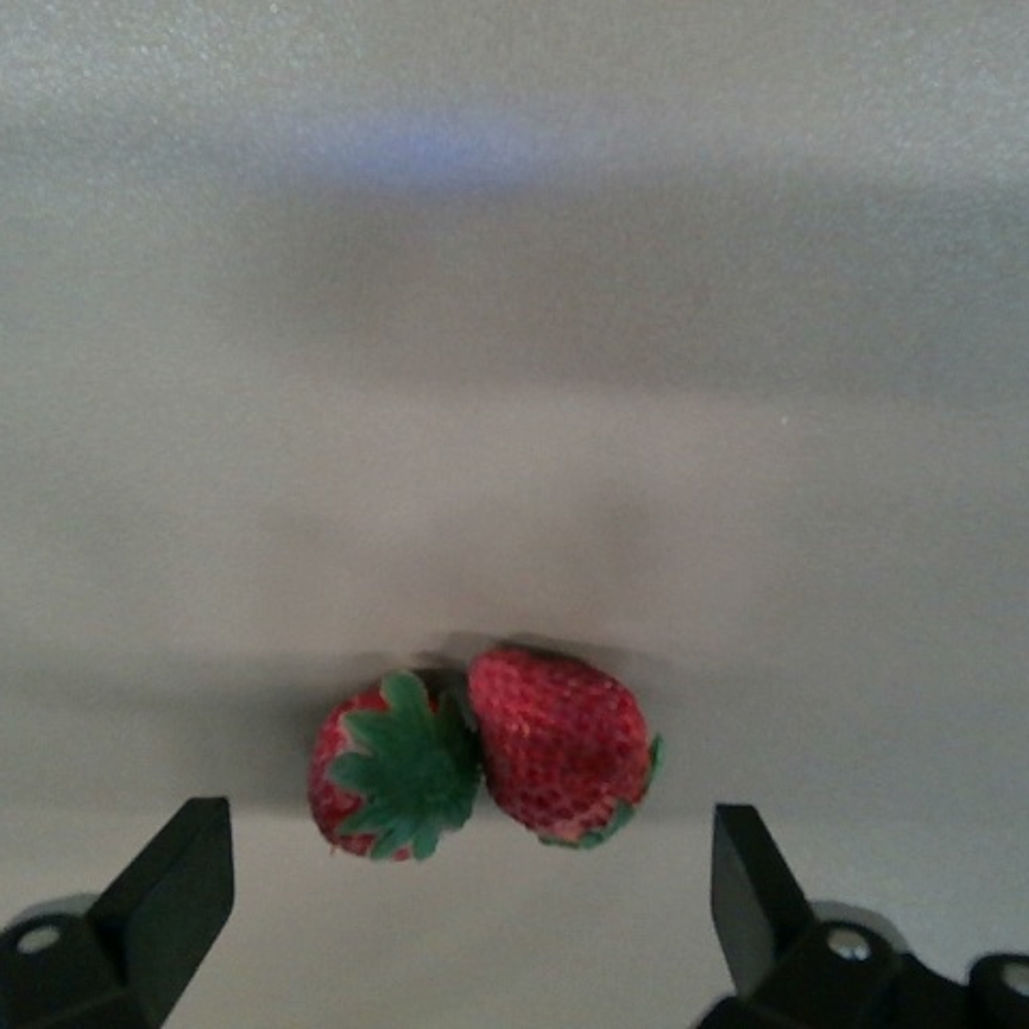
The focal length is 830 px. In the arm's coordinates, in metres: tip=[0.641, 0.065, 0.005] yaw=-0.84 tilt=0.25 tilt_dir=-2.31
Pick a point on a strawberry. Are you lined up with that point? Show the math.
Strawberry: pixel (393, 759)
Going straight down, the gripper lands at: (481, 786)
Offset right in the image ≈ -0.015 m
Offset up in the image ≈ 0.021 m
Image right, in the arm's axes = (cos(yaw), sin(yaw)) = (cos(-0.84), sin(-0.84)) = (0.667, -0.745)
Image up, in the arm's axes = (-sin(yaw), cos(yaw)) = (0.745, 0.667)
Move = offset right × image right + offset up × image up = -0.015 × (0.667, -0.745) + 0.021 × (0.745, 0.667) = (0.006, 0.025) m
Target = tip + move = (0.641, 0.065) + (0.006, 0.025) = (0.647, 0.090) m
Length of the move = √(0.006² + 0.025²) = 0.026 m
Lined up (within 0.02 m)? 0.026 ≥ 0.02, so no
